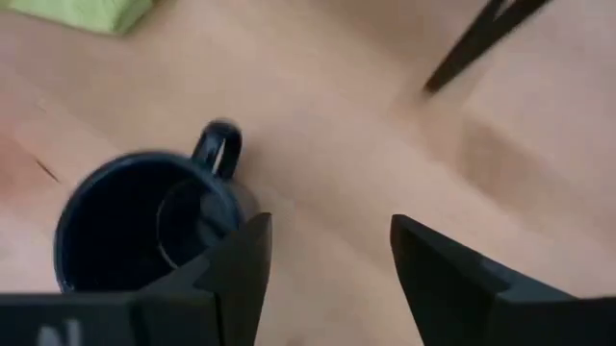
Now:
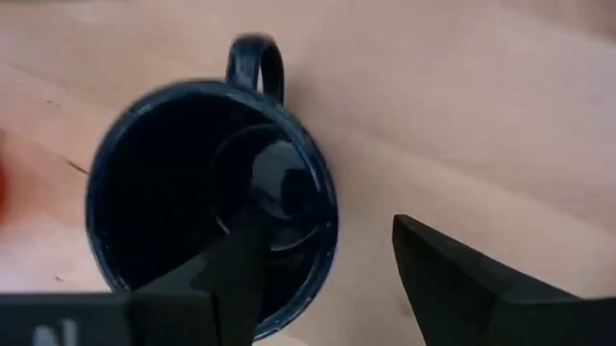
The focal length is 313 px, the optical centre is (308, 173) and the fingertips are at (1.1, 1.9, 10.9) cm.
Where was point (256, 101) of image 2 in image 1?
[208, 176]
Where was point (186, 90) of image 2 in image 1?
[161, 157]
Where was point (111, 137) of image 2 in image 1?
[96, 174]
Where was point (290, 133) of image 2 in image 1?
[221, 201]
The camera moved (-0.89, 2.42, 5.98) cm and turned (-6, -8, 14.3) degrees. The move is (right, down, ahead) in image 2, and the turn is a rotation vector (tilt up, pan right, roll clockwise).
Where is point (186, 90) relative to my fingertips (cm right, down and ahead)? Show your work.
Same point in image 1: (161, 157)
Lens distortion: small
Corrected for the turn = (161, 157) rotated by (6, 8, -14.3) degrees = (207, 156)
Disparity in y = 156 - 90 = 66 px
Pixels from centre = 156 - 173 = -17 px
Depth = (focal length · move down - pixels from centre · move ahead) / disparity = (313 · 2.42 - (-17) · 5.98) / 66 = (757.46 - (-101.66)) / 66 = 859.12 / 66 = 13.0 cm
Right of the camera = (x - centre x) · depth / focal length = (186 - 308) · 13.0 / 313 = -5.1 cm
Down from the camera = (y - centre y) · depth / focal length = (90 - 173) · 13.0 / 313 = -3.4 cm
Offset = (right, down, depth) - fingertips = (-5.1, -3.4, 13.0) - (1.1, 1.9, 10.9) = (-6.2, -5.3, 2.1) cm
Would closing now pinch that exact spot? no
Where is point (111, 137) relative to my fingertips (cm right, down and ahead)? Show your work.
Same point in image 1: (96, 174)
Lens distortion: small
Corrected for the turn = (96, 174) rotated by (6, 8, -14.3) degrees = (157, 186)
Disparity in y = 186 - 137 = 49 px
Pixels from centre = 186 - 173 = 13 px
Depth = (focal length · move down - pixels from centre · move ahead) / disparity = (313 · 2.42 - 13 · 5.98) / 49 = (757.46 - 77.74) / 49 = 679.72 / 49 = 13.9 cm
Right of the camera ≈ -8.9 cm
Down from the camera ≈ -1.6 cm
Offset = (right, down, depth) - fingertips = (-8.9, -1.6, 13.9) - (1.1, 1.9, 10.9) = (-10.0, -3.5, 3.0) cm
Would closing now pinch that exact spot? no
